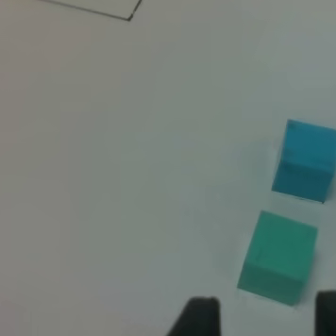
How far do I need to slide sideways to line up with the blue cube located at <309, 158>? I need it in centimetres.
Right by 4.6 centimetres.
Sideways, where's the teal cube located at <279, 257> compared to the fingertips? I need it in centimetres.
Right by 2.1 centimetres.
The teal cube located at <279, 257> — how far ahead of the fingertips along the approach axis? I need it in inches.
About 8.4 inches.
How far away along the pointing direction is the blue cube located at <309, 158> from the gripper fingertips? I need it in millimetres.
About 283 millimetres.
